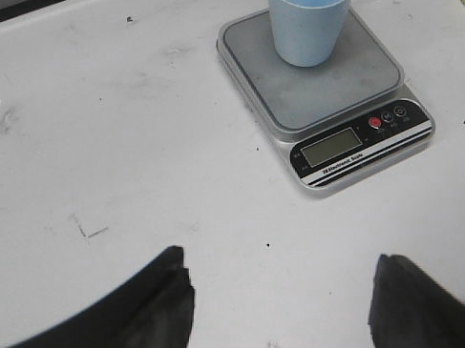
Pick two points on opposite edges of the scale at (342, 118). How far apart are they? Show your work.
Real size ≈ 14.3 cm
Edges: (261, 124), (384, 49)
Size in pixels = √((384 - 261)² + (124 - 49)²) = 144 px
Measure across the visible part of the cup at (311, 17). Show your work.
Real size ≈ 6.2 cm
Edges: (270, 17), (344, 17)
Size in pixels = 344 - 270 = 74 px
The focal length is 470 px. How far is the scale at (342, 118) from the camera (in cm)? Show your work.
Distance = focal length · real size / size in pixels = 470 · 14.3 / 144 = 46.7 cm
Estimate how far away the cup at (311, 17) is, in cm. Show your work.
Distance = focal length · real size / size in pixels = 470 · 6.2 / 74 = 39.4 cm
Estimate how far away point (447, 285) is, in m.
0.388
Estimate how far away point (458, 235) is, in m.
0.410
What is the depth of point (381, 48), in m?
0.462
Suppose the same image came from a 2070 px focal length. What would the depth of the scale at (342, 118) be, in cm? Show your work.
Distance = focal length · real size / size in pixels = 2070 · 14.3 / 144 = 205.6 cm
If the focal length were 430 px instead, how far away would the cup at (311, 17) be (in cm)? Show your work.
Distance = focal length · real size / size in pixels = 430 · 6.2 / 74 = 36.0 cm
